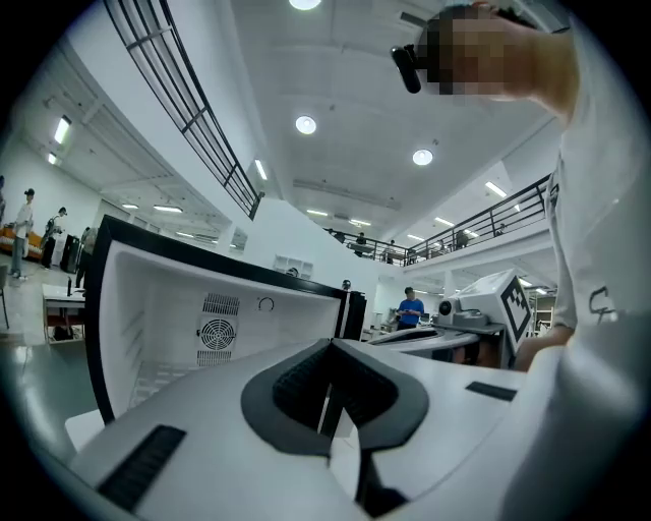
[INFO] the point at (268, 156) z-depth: 3.93 m
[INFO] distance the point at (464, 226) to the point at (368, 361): 5.29 m
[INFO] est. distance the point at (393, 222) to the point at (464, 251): 3.62 m
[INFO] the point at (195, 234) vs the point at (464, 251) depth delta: 0.80 m
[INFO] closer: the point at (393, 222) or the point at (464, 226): the point at (464, 226)
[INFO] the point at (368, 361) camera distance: 0.07 m
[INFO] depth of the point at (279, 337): 0.42 m
